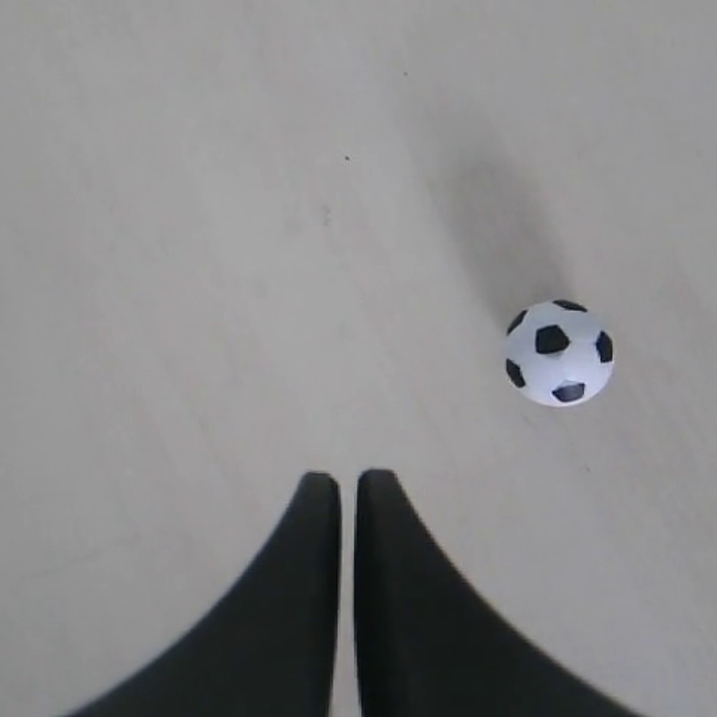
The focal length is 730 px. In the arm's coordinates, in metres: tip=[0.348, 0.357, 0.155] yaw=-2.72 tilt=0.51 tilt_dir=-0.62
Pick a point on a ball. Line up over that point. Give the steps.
Ball: pixel (557, 347)
Where the gripper would land: (454, 447)
Error right in the picture ~ 0.036 m
Error up in the picture ~ 0.036 m
Picture right, in the arm's axes = (cos(yaw), sin(yaw)) = (cos(-2.72), sin(-2.72)) = (-0.912, -0.409)
Picture up, in the arm's axes = (-sin(yaw), cos(yaw)) = (0.409, -0.912)
Move = error right * picture right + error up * picture up = 0.036 * (-0.912, -0.409) + 0.036 * (0.409, -0.912) = (-0.018, -0.048) m
New position = tip + move = (0.348, 0.357) + (-0.018, -0.048) = (0.330, 0.309) m
Distance to move = sqrt((-0.018)**2 + (-0.048)**2) = 0.051 m
Lined up before moving (within 0.02 m)? 0.051 >= 0.02, so no
